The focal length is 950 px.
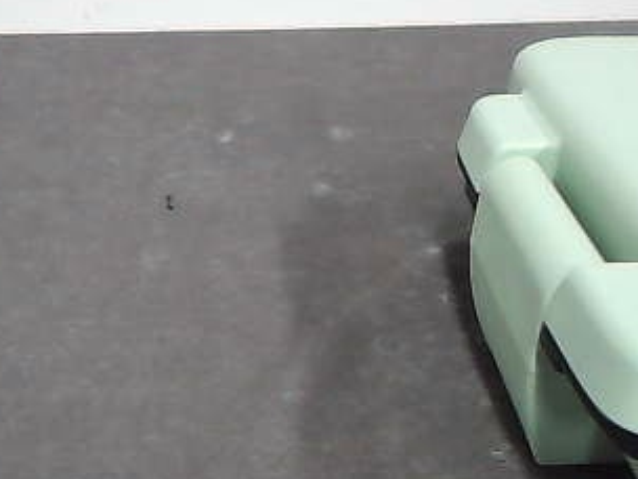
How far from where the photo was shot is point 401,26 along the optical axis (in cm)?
70.8

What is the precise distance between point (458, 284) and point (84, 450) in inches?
6.78

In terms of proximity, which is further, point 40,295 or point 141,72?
point 141,72

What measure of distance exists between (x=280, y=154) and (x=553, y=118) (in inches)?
7.76

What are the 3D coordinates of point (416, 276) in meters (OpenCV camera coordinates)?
(0.041, 0.016, 0.403)

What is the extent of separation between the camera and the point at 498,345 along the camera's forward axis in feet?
1.068

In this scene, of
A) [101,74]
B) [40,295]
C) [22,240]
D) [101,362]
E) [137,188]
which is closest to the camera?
[101,362]

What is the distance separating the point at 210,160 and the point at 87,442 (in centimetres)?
22.5

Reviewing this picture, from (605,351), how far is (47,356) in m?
0.205

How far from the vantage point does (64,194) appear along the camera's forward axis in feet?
1.521

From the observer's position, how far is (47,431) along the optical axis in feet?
1.018

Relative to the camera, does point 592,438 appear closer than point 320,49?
Yes

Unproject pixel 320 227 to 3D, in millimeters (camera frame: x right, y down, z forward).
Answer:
(0, -5, 439)

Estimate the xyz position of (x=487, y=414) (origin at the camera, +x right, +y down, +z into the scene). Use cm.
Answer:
(5.8, 6.0, 32.6)

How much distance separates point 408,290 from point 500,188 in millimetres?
85

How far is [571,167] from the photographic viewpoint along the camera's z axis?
316 millimetres

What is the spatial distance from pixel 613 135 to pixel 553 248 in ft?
0.182

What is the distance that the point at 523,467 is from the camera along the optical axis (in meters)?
0.303

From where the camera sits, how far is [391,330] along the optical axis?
368 mm

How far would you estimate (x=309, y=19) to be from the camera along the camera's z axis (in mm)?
706

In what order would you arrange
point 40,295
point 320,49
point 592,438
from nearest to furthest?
point 592,438, point 40,295, point 320,49

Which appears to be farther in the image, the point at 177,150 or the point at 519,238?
the point at 177,150

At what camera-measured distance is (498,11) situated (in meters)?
0.721
